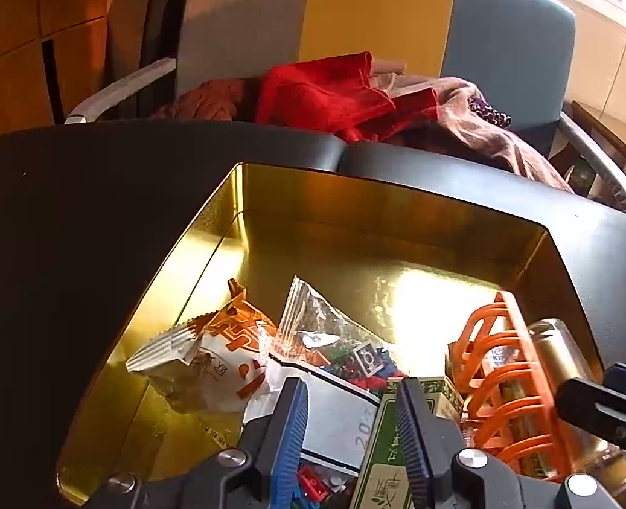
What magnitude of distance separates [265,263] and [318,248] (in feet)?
0.15

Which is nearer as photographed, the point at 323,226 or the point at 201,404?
the point at 201,404

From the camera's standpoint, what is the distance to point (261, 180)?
1.018 feet

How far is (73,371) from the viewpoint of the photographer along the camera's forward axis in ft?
0.70

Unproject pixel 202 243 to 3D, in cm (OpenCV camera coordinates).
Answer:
(-8.0, -0.9, 26.2)

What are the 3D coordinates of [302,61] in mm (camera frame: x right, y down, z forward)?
(-38, -522, 907)

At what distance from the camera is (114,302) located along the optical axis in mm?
263

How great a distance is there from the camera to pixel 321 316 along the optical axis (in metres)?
0.17

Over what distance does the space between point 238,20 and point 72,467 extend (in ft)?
3.50

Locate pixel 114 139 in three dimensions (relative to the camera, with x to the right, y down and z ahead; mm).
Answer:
(-304, -179, 489)

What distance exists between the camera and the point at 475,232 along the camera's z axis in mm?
300

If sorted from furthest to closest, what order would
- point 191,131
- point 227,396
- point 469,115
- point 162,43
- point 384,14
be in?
point 162,43
point 384,14
point 469,115
point 191,131
point 227,396

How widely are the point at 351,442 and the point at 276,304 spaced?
13.4 cm

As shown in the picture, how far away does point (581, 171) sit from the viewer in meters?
1.07

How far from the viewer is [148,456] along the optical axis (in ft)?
0.56

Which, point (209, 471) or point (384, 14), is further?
point (384, 14)

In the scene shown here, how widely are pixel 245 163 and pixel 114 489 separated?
0.27m

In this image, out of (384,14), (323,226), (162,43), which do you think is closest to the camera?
(323,226)

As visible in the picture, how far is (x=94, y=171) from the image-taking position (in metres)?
0.42

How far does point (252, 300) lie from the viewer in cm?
26.2

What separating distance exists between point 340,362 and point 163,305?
117mm

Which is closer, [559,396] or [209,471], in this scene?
[209,471]

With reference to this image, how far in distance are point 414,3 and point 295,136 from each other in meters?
0.64
